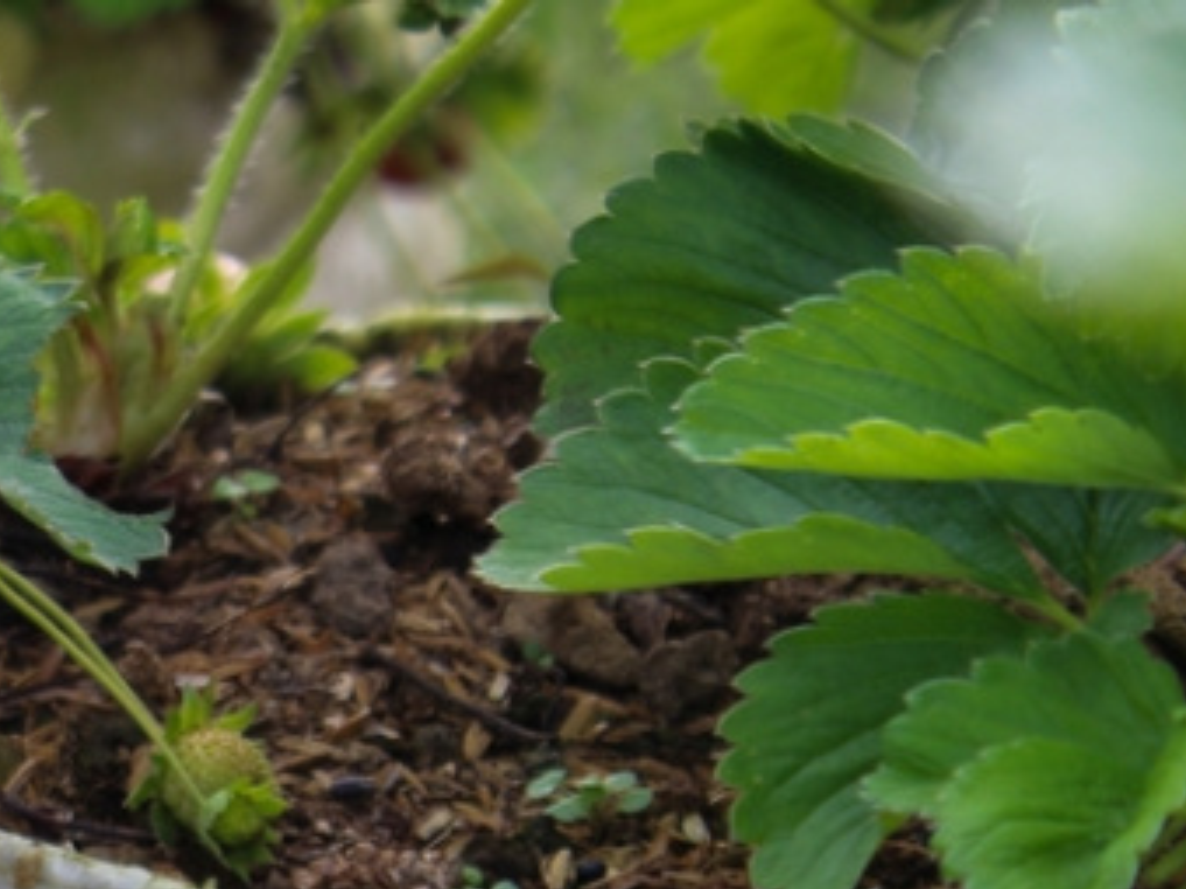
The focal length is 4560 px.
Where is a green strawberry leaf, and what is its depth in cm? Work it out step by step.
Location: (736, 516)
Opposite edges: (505, 509), (1016, 537)
Apparent size = sqrt((1016 - 505)^2 + (537 - 509)^2) = 512 px
Actual size: about 7.5 cm
Distance = focal length * actual size / apparent size = 4560 * 7.5 / 512 = 66.8 cm
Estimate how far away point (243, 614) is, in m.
0.781
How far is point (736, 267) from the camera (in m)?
0.710
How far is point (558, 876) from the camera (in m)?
0.698
